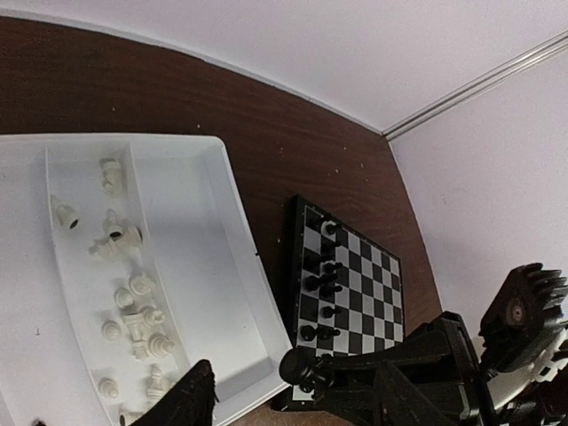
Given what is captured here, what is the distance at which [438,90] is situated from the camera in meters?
0.685

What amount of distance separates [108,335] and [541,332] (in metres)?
0.281

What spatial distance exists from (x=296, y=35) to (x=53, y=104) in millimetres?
386

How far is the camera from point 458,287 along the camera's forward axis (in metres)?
0.715

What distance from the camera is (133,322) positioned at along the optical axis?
20.8 cm

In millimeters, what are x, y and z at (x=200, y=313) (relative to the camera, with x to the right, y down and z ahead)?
(-88, 89, 269)

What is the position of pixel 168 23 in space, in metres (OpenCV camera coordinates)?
(-0.181, -0.289, 0.345)

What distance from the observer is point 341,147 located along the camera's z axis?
0.591 m

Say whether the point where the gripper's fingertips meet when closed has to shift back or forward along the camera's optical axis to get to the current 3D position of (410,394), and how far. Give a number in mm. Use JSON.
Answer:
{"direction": "back", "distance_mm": 25}

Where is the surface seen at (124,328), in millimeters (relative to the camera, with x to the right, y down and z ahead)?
(-140, 90, 213)

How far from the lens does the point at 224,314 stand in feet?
0.938

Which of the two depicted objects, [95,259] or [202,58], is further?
[202,58]

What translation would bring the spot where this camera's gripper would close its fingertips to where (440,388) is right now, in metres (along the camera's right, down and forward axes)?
(0.078, 0.036, 0.036)

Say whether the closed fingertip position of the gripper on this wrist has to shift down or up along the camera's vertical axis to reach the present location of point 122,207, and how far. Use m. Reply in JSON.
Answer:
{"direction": "up", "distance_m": 0.066}

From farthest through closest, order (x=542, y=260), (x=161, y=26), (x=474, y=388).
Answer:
(x=542, y=260) → (x=161, y=26) → (x=474, y=388)

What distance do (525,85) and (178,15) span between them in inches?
32.55

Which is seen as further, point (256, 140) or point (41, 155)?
point (256, 140)

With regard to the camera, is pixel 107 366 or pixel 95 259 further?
pixel 95 259

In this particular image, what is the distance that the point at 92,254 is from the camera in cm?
21.5

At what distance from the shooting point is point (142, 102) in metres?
0.304

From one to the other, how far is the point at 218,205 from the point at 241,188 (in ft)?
0.176

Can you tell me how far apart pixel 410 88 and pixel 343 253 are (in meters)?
0.497

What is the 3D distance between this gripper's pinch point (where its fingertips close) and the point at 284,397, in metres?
0.233

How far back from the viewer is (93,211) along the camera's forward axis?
0.227m

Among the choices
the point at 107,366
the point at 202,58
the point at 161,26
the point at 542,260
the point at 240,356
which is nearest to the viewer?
the point at 107,366

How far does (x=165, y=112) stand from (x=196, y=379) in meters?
0.328

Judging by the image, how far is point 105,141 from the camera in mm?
222
